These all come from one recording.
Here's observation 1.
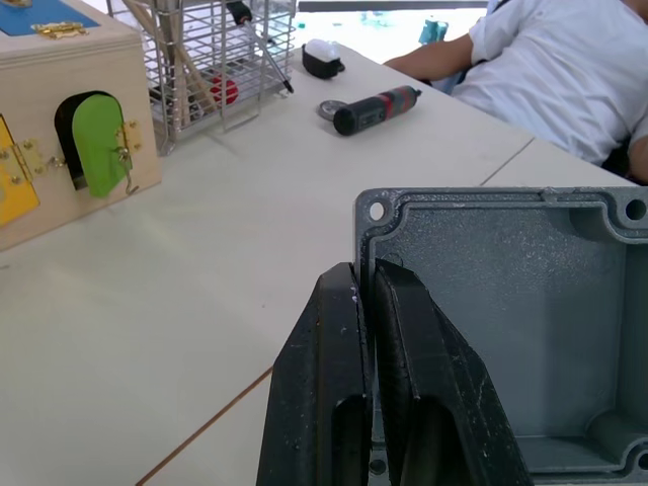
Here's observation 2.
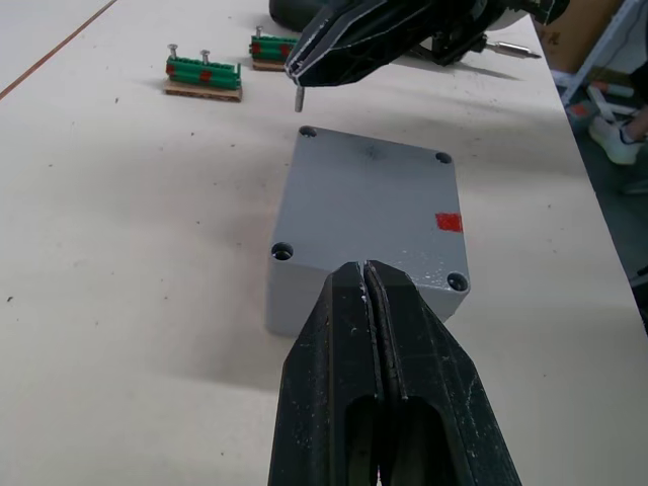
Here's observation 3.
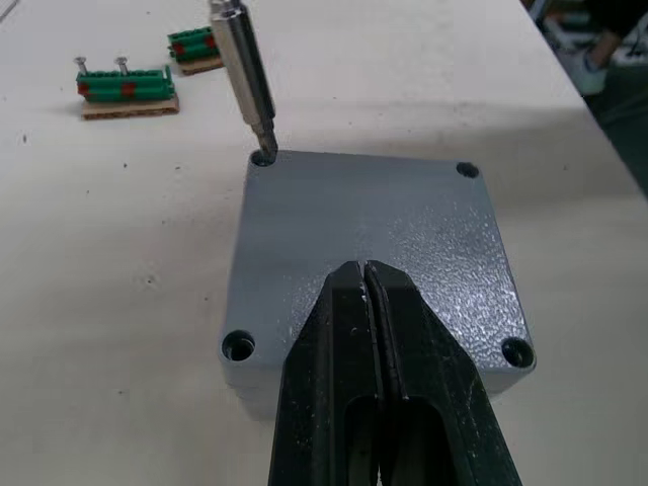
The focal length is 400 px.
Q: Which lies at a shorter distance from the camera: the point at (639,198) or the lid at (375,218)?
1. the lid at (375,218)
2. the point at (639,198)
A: 1
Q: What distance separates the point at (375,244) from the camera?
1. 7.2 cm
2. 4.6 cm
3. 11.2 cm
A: 3
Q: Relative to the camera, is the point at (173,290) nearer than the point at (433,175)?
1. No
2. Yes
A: 1
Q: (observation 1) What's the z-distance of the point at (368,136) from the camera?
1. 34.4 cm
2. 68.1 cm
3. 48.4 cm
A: 3
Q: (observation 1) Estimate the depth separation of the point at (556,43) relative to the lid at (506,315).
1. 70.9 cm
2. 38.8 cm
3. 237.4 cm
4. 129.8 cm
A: 1
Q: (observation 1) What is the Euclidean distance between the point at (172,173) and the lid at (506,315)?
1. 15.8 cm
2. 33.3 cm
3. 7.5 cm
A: 2
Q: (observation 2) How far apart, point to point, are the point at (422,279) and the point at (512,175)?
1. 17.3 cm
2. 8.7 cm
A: 1
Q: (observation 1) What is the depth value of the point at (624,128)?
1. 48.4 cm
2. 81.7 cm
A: 2
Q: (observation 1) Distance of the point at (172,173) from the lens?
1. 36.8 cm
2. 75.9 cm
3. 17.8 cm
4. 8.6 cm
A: 1
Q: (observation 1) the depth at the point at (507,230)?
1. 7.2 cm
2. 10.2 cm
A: 2
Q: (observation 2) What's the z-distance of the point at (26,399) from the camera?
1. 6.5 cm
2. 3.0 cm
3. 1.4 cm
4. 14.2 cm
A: 4
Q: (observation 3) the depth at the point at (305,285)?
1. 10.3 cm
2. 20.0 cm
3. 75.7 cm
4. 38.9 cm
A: 1
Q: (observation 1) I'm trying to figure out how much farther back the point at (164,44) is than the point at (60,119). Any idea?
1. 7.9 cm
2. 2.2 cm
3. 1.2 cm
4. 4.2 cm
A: 1
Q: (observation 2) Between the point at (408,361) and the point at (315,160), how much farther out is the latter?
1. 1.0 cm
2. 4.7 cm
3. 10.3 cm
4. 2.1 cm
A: 3
